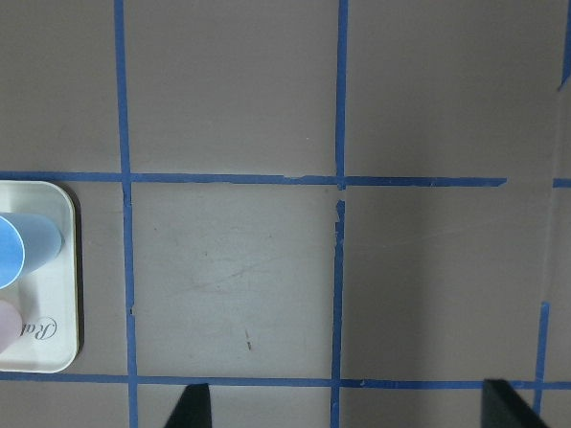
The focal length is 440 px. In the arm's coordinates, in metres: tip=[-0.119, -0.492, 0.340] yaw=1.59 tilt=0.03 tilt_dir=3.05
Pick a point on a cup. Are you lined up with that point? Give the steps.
Cup: pixel (31, 238)
Spot straight below the gripper: (321, 255)
Error right in the image: about -0.288 m
Error up in the image: about 0.034 m
Image right, in the arm's axes = (cos(yaw), sin(yaw)) = (cos(1.59), sin(1.59)) = (-0.019, 1.000)
Image up, in the arm's axes = (-sin(yaw), cos(yaw)) = (-1.000, -0.019)
Move = error right * image right + error up * image up = -0.288 * (-0.019, 1.000) + 0.034 * (-1.000, -0.019) = (-0.029, -0.289) m
New position = tip + move = (-0.119, -0.492) + (-0.029, -0.289) = (-0.148, -0.781) m
Length of the move = sqrt((-0.029)^2 + (-0.289)^2) = 0.290 m
Lined up (within 0.02 m)? 0.290 >= 0.02, so no
